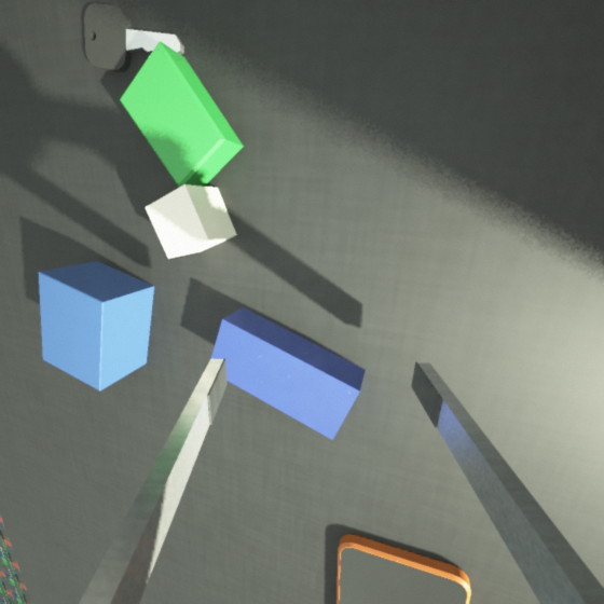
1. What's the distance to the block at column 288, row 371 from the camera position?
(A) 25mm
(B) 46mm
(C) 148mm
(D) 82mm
C
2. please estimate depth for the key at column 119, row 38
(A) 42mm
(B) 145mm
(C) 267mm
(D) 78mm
B
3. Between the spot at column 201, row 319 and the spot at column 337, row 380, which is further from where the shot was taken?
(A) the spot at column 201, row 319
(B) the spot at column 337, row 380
A
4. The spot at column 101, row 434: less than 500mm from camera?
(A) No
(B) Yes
B
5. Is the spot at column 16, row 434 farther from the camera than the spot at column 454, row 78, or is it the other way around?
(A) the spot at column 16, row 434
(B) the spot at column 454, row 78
A
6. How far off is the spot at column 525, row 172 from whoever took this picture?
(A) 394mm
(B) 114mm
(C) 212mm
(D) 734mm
B
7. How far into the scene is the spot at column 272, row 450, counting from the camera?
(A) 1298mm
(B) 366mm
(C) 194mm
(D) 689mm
C
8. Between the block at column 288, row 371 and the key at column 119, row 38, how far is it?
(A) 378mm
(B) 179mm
B
